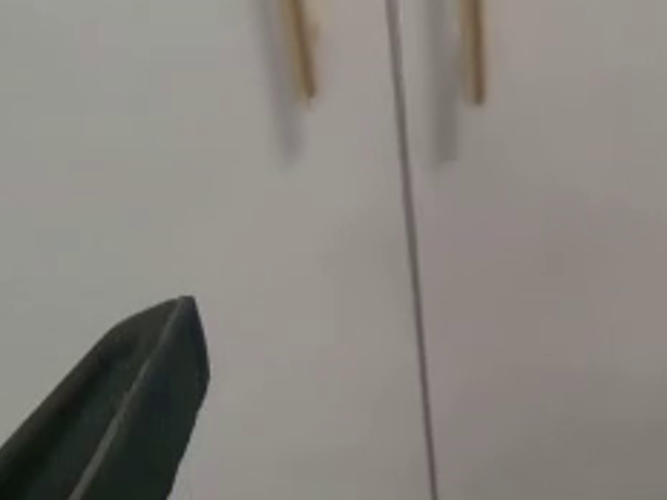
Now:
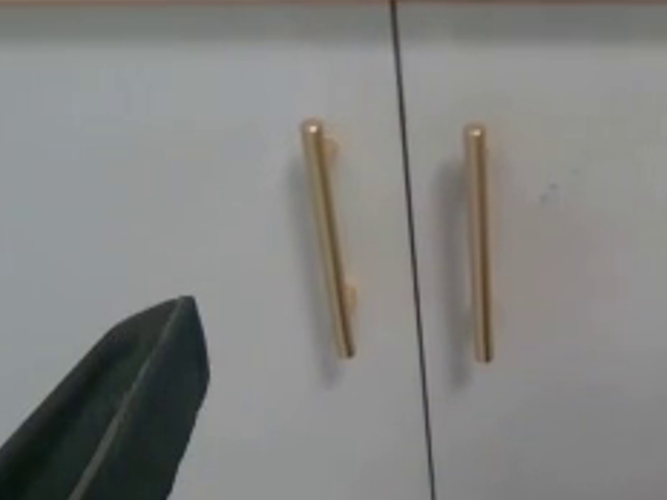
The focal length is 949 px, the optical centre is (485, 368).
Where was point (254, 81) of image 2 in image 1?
out of view
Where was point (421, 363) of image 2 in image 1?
[399, 124]
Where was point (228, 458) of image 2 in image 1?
[176, 260]
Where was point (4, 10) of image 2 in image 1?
out of view
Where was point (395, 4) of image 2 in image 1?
out of view
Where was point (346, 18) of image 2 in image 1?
out of view
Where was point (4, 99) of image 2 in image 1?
out of view
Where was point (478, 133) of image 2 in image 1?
out of view
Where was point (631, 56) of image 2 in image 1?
out of view
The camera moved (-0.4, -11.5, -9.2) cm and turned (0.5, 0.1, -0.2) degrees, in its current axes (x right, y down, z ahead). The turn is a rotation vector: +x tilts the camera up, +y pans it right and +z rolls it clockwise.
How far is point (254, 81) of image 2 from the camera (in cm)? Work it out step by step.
In image 1: out of view, so can't triangulate
Estimated depth ~ 44.6 cm
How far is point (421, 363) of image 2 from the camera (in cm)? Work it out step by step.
In image 1: (399, 124)
Lens distortion: small
With the camera's turn undone = (399, 124) rotated by (-0.5, -0.1, 0.2) degrees = (398, 132)
Disparity in y = 132 - 363 = -231 px
Pixels from centre = 132 - 368 = -236 px
Depth = (focal length * move down - pixels from centre * move ahead) / disparity = (949 * (-11.5) - (-236) * (-9.2)) / (-231) = (-10913.5 - 2171.2) / (-231) = -13084.7 / (-231) = 56.6 cm
